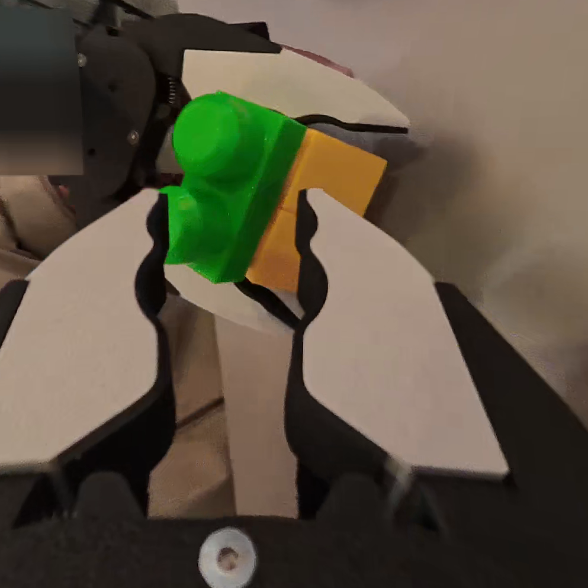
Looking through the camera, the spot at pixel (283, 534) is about 56 mm away.
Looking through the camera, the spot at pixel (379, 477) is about 70 mm away.
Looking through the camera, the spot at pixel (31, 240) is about 453 mm away.
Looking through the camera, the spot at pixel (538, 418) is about 76 mm away.
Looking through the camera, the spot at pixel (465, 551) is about 57 mm away.
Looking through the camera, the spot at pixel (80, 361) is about 74 mm away.
